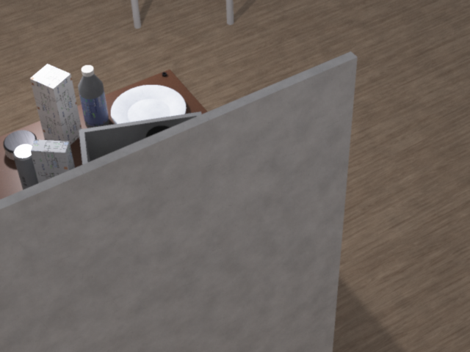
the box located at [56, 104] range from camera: 227 centimeters.
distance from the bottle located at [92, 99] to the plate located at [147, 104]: 18 centimeters.
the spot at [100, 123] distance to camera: 241 centimeters.
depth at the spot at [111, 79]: 358 centimeters.
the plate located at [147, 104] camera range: 248 centimeters.
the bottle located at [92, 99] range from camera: 235 centimeters.
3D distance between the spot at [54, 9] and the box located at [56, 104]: 176 centimeters.
